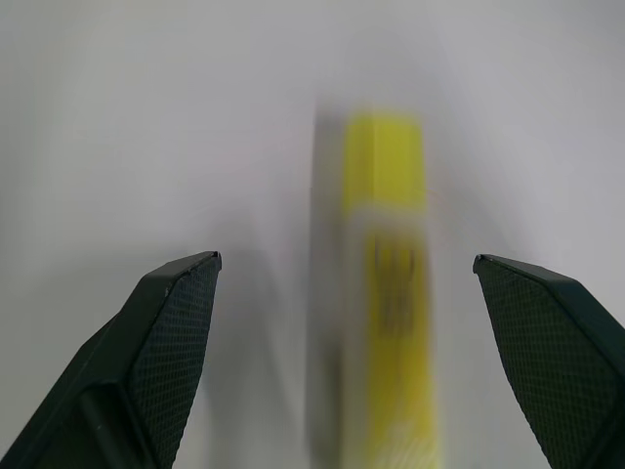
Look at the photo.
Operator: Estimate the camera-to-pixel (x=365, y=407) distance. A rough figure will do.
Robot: 10 centimetres
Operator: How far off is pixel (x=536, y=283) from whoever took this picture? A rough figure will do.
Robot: 8 centimetres
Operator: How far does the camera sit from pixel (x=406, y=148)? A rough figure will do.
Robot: 12 centimetres
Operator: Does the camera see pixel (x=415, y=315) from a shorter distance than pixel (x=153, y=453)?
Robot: no
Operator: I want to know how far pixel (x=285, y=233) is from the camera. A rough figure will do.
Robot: 13 centimetres
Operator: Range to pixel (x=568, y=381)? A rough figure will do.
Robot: 7 centimetres
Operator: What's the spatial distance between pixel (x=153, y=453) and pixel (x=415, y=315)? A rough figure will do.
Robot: 7 centimetres
